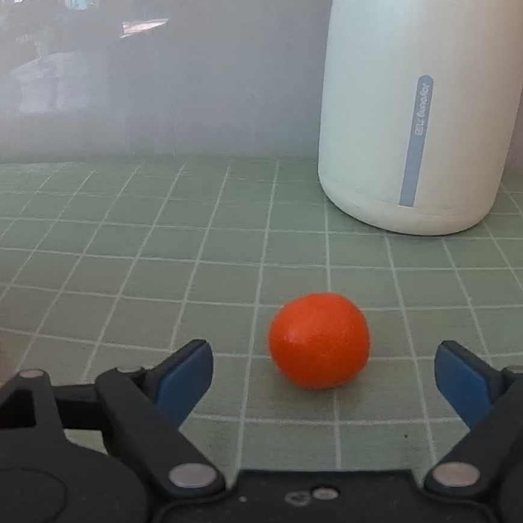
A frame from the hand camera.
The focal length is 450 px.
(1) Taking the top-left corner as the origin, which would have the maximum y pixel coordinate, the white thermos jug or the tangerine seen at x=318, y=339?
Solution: the tangerine
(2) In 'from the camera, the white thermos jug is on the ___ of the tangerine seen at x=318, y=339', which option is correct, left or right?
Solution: right
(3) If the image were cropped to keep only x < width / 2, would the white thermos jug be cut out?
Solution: yes
